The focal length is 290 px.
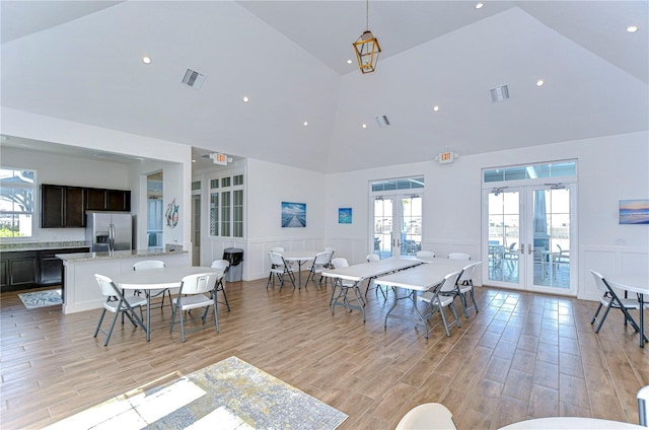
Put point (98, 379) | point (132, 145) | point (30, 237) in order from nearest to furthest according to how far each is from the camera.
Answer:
point (98, 379) → point (132, 145) → point (30, 237)

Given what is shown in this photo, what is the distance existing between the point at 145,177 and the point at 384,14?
22.6ft

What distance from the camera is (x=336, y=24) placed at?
4.49 m

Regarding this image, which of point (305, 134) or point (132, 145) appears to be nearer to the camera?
point (132, 145)

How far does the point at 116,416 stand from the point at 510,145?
24.3 ft

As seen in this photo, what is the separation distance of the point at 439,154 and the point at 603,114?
9.36 ft

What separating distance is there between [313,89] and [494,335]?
543 cm

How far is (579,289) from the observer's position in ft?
18.0

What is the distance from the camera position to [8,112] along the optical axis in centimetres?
404

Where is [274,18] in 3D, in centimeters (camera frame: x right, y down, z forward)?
(-76, -298, 441)

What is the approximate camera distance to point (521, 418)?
84.0 inches

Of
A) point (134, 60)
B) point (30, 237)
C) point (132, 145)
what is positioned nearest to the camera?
point (134, 60)

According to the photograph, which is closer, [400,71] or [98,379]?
[98,379]

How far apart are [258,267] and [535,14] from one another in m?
6.96

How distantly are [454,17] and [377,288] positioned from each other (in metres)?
5.01

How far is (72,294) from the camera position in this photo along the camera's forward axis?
14.9 feet

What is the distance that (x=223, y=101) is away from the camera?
5.43 m

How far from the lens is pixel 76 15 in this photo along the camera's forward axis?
11.2 ft

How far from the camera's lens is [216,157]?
21.3 feet

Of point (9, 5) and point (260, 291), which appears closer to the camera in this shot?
point (9, 5)

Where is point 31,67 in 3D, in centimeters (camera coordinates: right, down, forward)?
(-376, -190, 373)

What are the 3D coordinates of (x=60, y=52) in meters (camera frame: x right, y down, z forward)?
(-3.37, -2.08, 3.71)

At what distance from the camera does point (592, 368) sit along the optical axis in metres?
2.86
